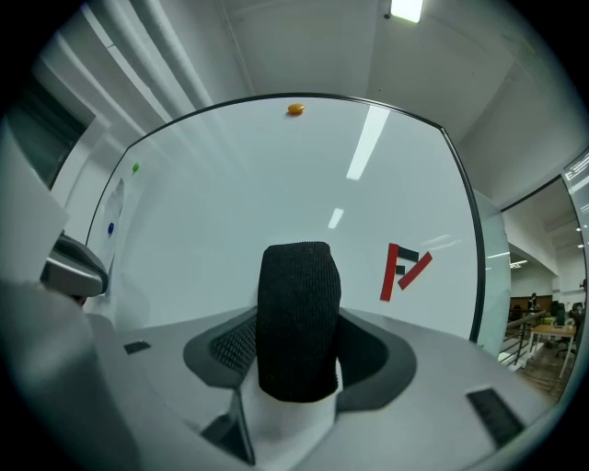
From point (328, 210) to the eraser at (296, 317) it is 10.6 cm.
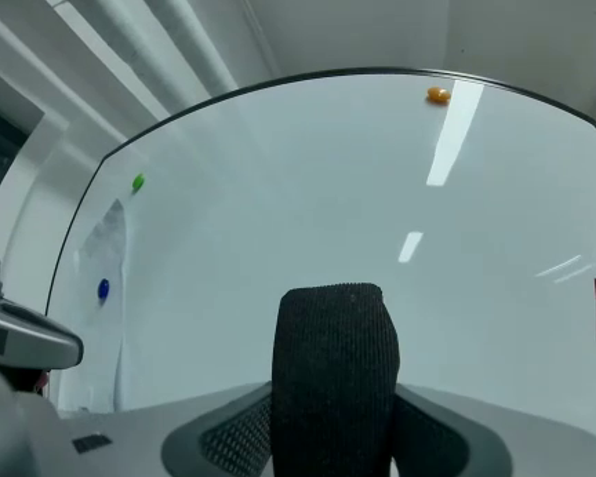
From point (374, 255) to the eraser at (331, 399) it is 10.5 cm.
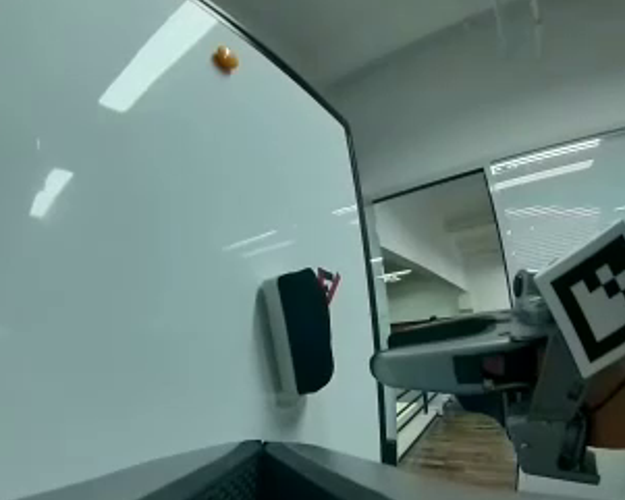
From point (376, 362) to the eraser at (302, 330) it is 7.7 cm.
